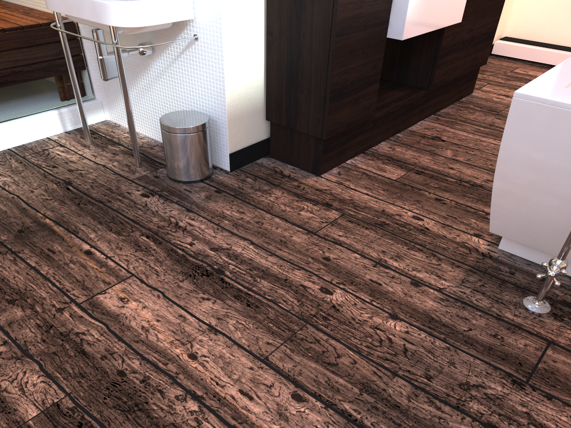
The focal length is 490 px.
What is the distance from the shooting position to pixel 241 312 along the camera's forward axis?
1587 mm

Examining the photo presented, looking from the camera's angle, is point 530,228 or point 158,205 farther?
point 158,205

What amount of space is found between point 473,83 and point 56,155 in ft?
8.93

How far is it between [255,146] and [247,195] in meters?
0.36

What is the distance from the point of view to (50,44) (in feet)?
8.29

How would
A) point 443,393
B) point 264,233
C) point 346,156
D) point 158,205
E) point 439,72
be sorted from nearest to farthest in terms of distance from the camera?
point 443,393
point 264,233
point 158,205
point 346,156
point 439,72

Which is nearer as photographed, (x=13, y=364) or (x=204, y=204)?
(x=13, y=364)

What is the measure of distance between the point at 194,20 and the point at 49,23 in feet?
3.00

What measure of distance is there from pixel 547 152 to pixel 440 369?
2.31 ft

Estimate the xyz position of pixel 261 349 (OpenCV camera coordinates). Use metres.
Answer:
(-0.07, 0.34, 1.46)

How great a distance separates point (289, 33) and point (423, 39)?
1.06 metres

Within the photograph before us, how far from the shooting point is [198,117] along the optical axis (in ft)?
7.27

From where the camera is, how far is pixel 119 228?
6.44 feet

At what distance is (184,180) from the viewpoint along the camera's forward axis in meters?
2.28

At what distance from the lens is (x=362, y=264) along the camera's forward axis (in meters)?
1.81

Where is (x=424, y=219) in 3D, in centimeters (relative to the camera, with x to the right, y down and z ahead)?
(58, -6, 208)

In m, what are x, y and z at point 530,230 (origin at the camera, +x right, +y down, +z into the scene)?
(0.84, -0.01, 1.70)

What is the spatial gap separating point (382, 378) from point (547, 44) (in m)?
4.07

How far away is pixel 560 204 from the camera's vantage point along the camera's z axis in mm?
1537

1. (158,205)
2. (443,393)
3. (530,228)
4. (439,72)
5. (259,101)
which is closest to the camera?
(443,393)

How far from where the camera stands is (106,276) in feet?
5.62

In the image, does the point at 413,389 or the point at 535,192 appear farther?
the point at 535,192

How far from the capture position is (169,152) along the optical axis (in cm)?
221
